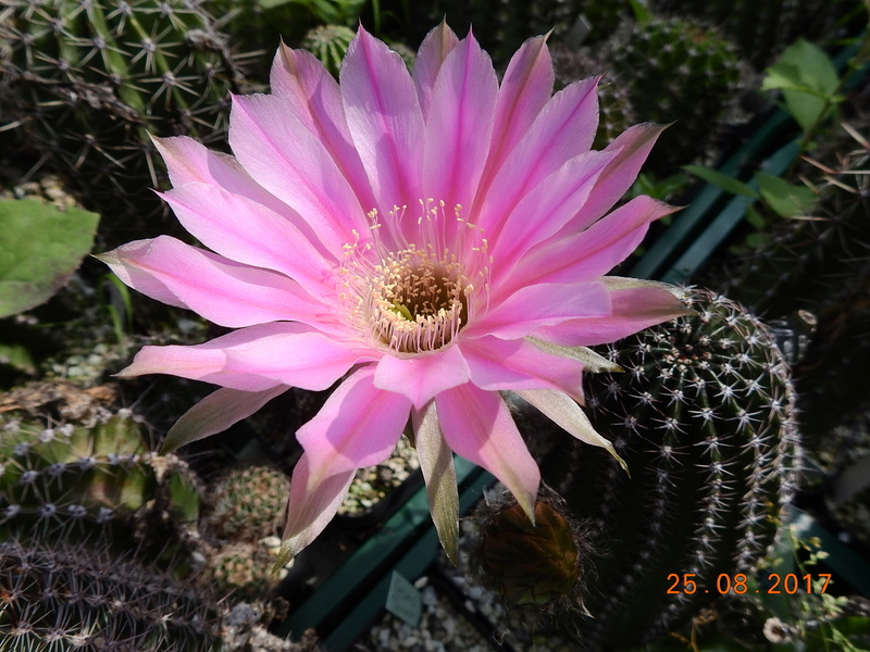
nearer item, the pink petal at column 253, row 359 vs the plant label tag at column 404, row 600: The pink petal
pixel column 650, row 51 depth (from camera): 26 cm
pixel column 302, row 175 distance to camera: 15 cm
